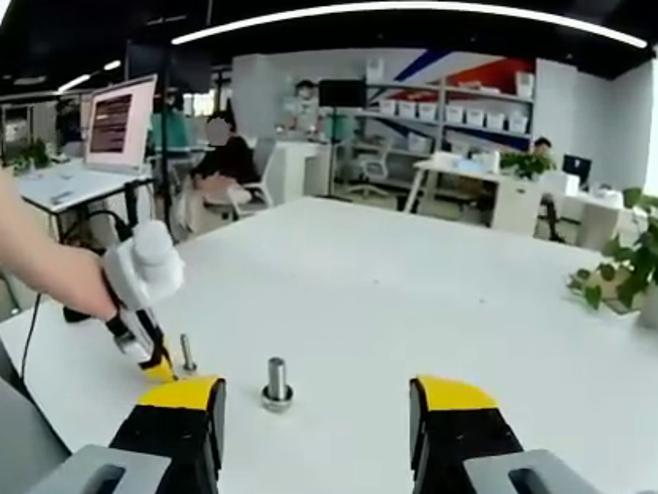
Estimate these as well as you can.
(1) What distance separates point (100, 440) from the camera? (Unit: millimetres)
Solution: ~246 mm
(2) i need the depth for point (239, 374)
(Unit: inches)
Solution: ~15.4 in
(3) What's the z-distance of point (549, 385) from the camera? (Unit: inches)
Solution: ~14.6 in
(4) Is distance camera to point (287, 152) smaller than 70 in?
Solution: Nope
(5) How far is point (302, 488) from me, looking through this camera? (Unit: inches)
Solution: ~9.8 in
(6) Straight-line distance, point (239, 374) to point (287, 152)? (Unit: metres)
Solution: ~3.397 m
